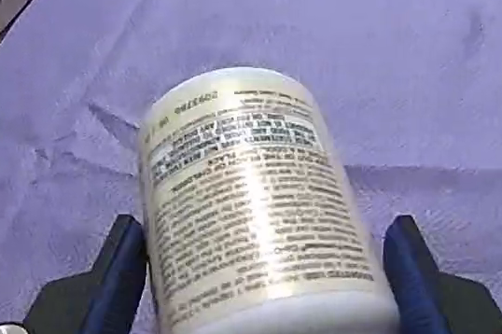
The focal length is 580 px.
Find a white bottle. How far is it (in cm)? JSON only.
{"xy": [275, 305], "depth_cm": 8.5}
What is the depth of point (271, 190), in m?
0.104
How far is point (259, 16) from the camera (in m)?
0.213
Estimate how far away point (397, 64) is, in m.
0.180
